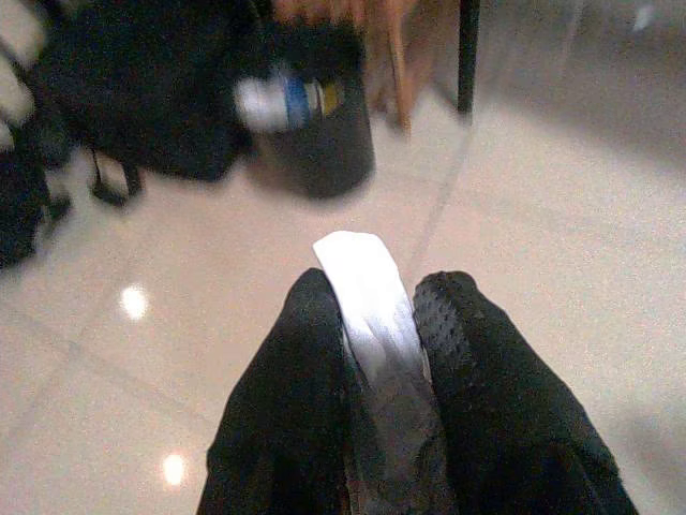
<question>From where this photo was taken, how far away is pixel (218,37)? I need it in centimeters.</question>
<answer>roughly 81.3 centimeters</answer>
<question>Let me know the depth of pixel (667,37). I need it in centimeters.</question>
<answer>roughly 89.2 centimeters</answer>
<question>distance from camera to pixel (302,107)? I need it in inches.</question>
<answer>roughly 31.4 inches</answer>
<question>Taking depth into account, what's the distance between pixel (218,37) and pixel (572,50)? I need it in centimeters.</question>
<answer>roughly 73.8 centimeters</answer>
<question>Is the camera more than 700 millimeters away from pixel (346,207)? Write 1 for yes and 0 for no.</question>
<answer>1</answer>
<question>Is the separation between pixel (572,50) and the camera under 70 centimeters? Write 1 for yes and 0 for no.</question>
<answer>0</answer>
